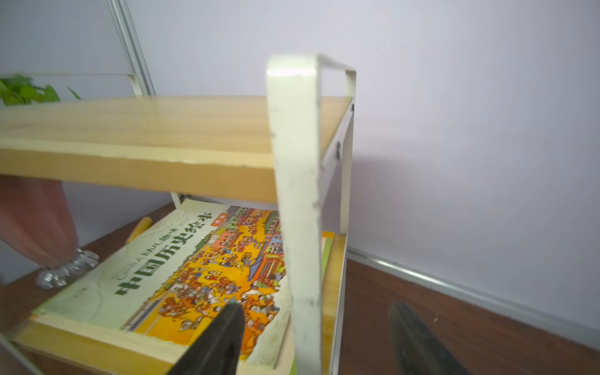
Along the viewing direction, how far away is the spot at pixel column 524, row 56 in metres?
approx. 0.265 metres

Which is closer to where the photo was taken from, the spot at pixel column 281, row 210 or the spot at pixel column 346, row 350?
the spot at pixel column 281, row 210

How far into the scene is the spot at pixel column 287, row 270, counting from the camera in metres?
approx. 0.069 metres

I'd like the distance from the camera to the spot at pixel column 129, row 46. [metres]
approx. 0.566 metres

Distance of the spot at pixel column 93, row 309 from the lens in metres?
approx. 0.208 metres

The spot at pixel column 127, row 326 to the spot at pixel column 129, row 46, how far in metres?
approx. 0.676 metres

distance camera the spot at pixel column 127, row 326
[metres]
approx. 0.193 metres

